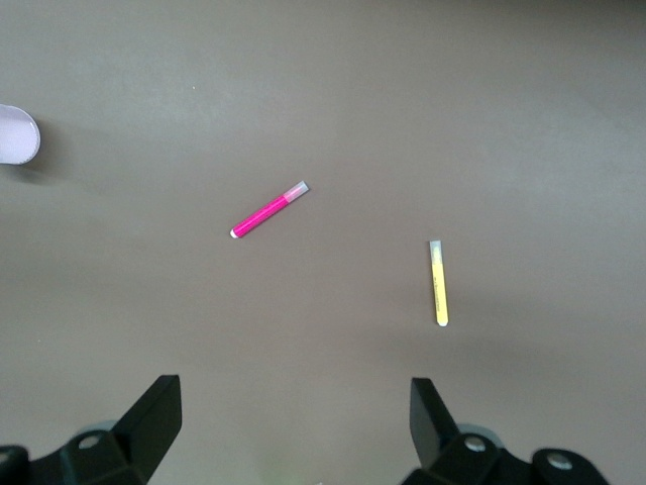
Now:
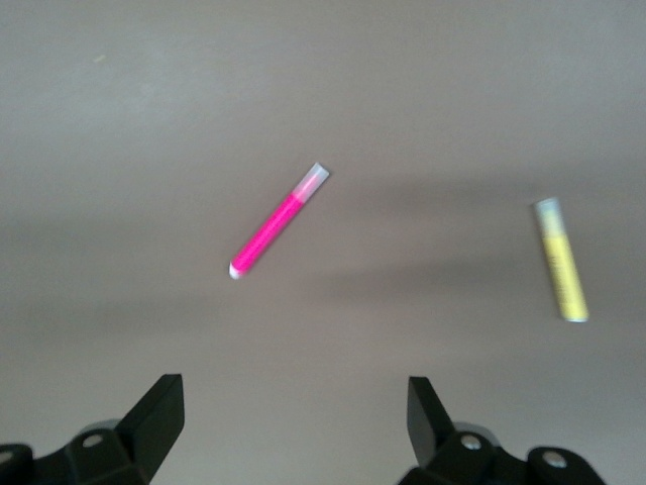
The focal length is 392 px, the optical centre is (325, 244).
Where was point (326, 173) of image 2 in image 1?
[306, 188]
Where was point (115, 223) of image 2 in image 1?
[168, 184]
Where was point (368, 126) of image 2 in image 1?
[339, 167]
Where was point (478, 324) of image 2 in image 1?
[381, 313]
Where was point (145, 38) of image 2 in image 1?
[223, 83]
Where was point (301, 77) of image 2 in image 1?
[307, 129]
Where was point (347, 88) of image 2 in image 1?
[332, 142]
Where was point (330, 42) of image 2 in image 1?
[328, 114]
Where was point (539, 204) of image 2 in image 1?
[432, 242]
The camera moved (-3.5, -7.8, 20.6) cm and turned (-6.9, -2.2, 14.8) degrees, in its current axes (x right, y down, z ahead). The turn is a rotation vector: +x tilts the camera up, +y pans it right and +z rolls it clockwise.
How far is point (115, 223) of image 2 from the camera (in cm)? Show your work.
Same point in image 1: (168, 184)
Lens distortion: small
With the camera's turn undone = (168, 184) rotated by (6.9, 2.2, -14.8) degrees = (166, 177)
Disparity in x = 166 - 115 = 51 px
Pixels from centre = 166 - 325 = -159 px
Depth = (focal length * move right - pixels from centre * move ahead) / disparity = (392 * (-3.5) - (-159) * 20.6) / 51 = (-1372 - (-3275.4)) / 51 = 1903.4 / 51 = 37.3 cm
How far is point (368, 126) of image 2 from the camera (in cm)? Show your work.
Same point in image 1: (339, 167)
Lens distortion: small
With the camera's turn undone = (339, 167) rotated by (6.9, 2.2, -14.8) degrees = (328, 114)
Disparity in x = 328 - 368 = -40 px
Pixels from centre = 328 - 325 = 3 px
Depth = (focal length * move right - pixels from centre * move ahead) / disparity = (392 * (-3.5) - 3 * 20.6) / (-40) = (-1372 - 61.8) / (-40) = -1433.8 / (-40) = 35.8 cm
